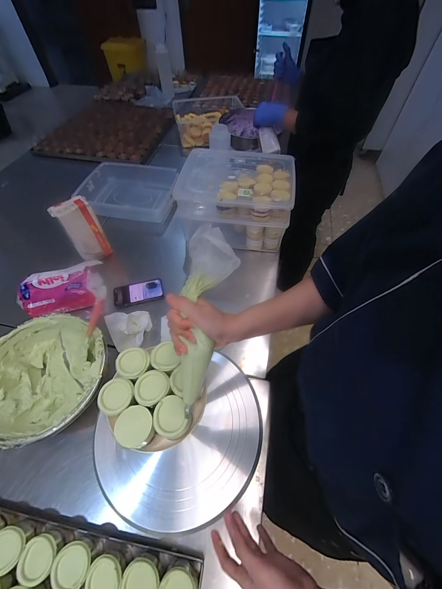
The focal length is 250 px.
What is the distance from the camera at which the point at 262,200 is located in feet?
2.306

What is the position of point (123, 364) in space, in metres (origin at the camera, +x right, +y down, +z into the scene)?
(-0.171, 0.122, 0.431)

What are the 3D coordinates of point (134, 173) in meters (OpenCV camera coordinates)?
(-0.369, -0.516, 1.050)

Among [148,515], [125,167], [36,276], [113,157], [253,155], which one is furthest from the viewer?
[113,157]

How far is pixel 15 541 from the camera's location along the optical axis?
16.17 inches

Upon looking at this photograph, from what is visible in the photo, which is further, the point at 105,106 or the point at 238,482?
the point at 105,106

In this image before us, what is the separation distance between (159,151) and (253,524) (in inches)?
57.77

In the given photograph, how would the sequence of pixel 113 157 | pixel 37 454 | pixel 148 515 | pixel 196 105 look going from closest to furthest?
pixel 148 515, pixel 37 454, pixel 113 157, pixel 196 105

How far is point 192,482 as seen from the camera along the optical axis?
1.304 feet

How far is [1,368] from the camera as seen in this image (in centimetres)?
55.6

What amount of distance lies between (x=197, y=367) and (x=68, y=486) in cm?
43.5

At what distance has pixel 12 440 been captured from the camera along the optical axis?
1.490 ft

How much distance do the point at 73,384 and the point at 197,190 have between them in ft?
2.033

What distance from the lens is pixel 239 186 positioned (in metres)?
0.741

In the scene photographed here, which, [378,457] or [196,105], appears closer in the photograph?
[378,457]

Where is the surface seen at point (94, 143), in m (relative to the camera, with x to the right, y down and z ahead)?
(-0.624, -0.743, 1.214)

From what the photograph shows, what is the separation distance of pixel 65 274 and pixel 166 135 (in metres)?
1.060

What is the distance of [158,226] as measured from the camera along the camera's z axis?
91.6cm

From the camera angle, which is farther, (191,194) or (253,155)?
(253,155)

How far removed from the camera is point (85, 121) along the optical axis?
1338 mm

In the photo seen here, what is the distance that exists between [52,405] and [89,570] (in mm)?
305

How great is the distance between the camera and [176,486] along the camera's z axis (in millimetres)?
394

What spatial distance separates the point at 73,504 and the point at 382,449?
1.925 feet
